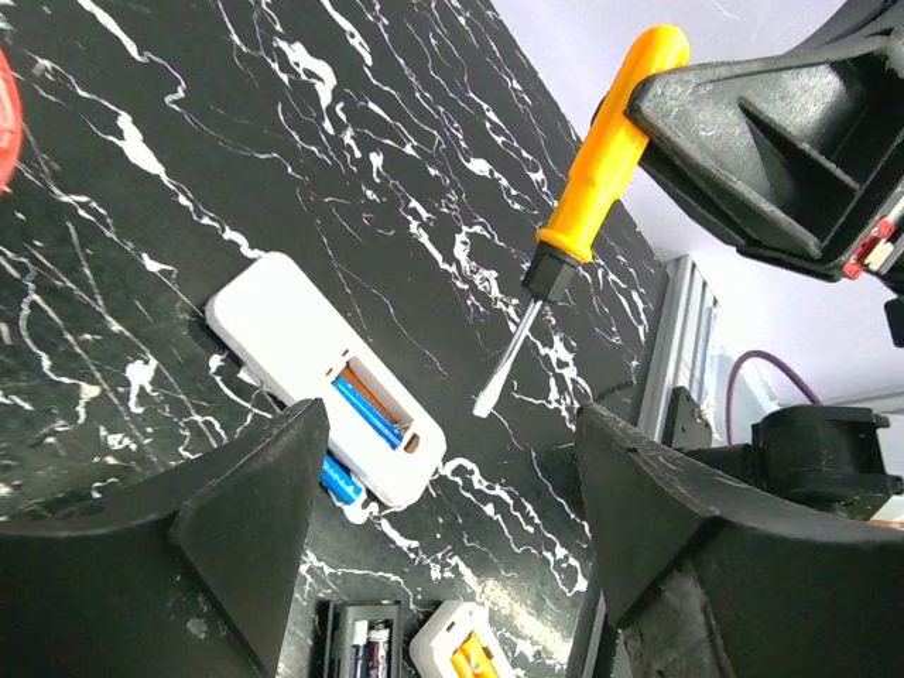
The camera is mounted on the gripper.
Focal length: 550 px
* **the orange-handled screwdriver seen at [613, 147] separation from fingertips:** 9.5 cm
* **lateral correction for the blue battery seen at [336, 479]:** Left
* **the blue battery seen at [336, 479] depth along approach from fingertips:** 3.1 cm
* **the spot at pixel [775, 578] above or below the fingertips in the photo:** Below
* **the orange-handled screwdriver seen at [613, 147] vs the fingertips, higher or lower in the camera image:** Higher
